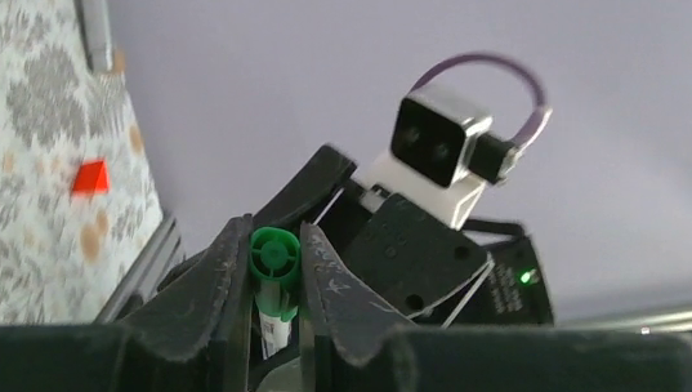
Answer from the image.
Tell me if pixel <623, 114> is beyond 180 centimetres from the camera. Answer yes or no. No
